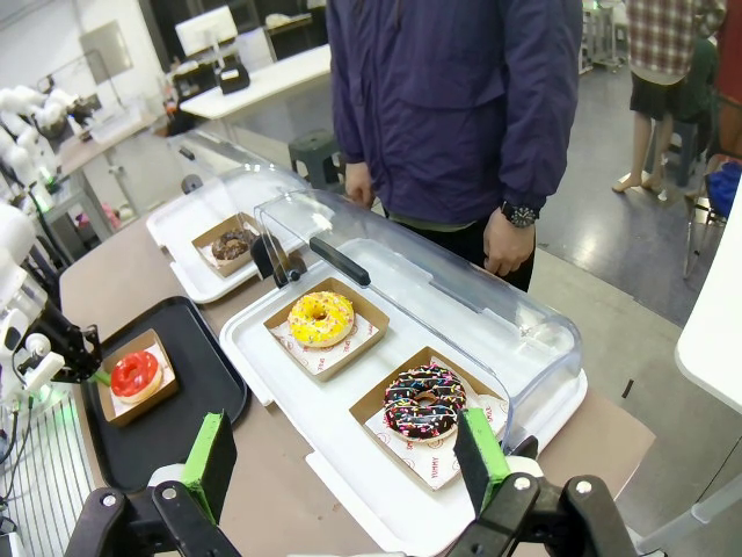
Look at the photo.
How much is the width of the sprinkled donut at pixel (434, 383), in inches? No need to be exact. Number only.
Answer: 4
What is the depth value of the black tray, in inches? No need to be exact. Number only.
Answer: 20
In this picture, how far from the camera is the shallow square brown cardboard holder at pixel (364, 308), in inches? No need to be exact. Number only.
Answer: 24
